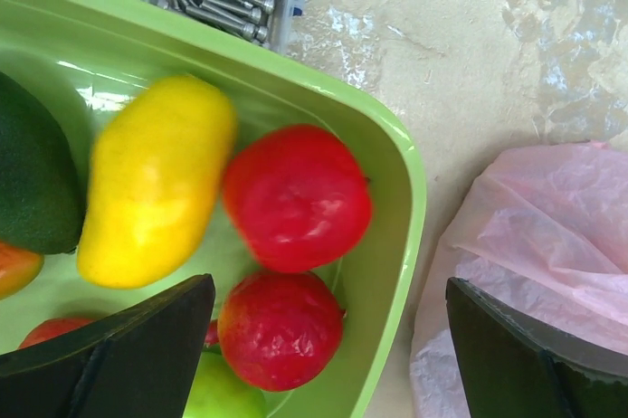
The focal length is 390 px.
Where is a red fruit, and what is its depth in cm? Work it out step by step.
Pixel: (296, 194)
Endpoints: (260, 138), (336, 258)
Size in the image = sqrt((336 - 260)^2 + (258 - 138)^2) = 142 px
Physical size: about 6.9 cm
Depth = focal length * physical size / size in the image = 390 * 6.9 / 142 = 19.0 cm
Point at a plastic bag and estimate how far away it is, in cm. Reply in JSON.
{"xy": [581, 235], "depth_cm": 23.5}
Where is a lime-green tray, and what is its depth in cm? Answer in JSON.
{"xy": [82, 49], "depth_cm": 19.2}
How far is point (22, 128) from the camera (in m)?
0.170
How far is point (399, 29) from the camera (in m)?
0.243
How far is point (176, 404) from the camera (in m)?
0.115
